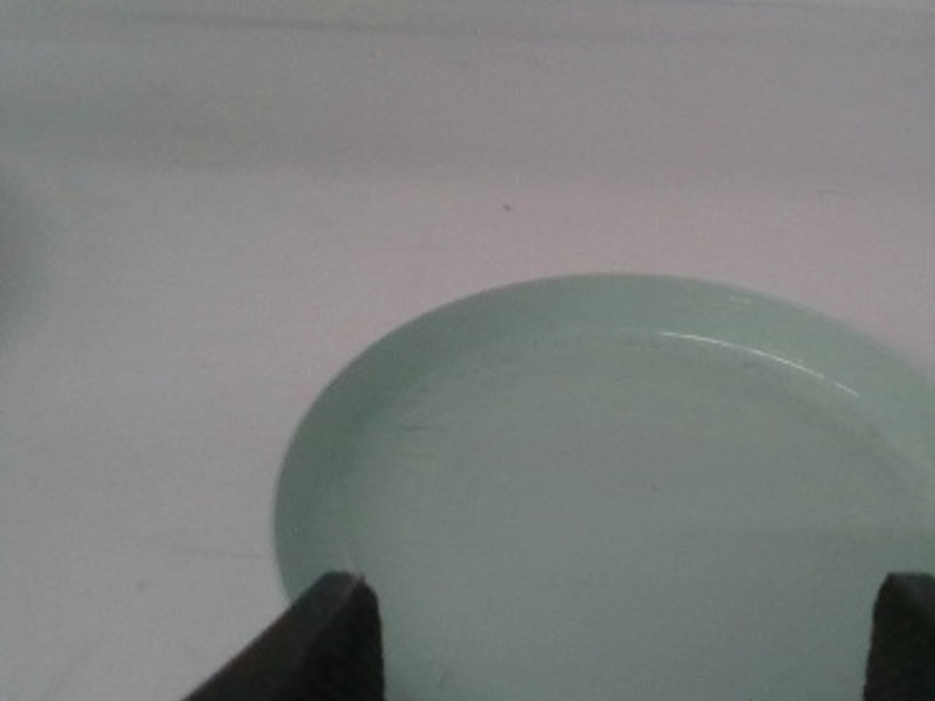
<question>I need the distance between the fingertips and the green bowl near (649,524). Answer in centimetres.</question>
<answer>Around 19.0 centimeters, I'd say.</answer>
